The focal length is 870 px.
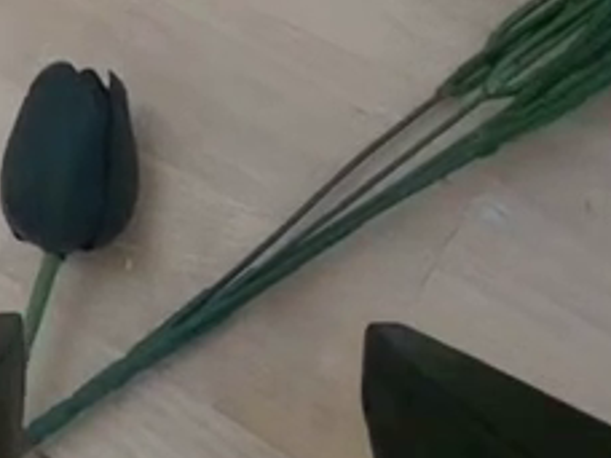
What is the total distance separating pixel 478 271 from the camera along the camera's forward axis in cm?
21.3

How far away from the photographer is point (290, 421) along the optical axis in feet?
0.69

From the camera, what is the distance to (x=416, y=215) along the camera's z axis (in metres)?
0.22

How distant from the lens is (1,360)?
0.279 feet

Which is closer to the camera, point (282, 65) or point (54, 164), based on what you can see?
point (54, 164)

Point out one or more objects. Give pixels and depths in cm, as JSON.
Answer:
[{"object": "dark bud", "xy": [68, 154], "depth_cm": 19.7}]

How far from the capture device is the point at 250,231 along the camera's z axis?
22.0 centimetres

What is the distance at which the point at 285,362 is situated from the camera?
0.21 meters

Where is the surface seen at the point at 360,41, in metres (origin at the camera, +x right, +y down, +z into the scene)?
(0.013, -0.048, 0.227)

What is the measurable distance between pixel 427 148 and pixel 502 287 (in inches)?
1.45

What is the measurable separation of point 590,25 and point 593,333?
6.7 cm

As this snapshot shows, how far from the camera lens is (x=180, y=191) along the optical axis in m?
0.22

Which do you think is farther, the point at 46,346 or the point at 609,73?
the point at 46,346

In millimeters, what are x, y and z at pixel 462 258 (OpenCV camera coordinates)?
(35, 7, 214)

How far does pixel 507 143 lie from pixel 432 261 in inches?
1.29

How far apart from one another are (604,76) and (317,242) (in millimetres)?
71

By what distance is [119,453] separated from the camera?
214 millimetres
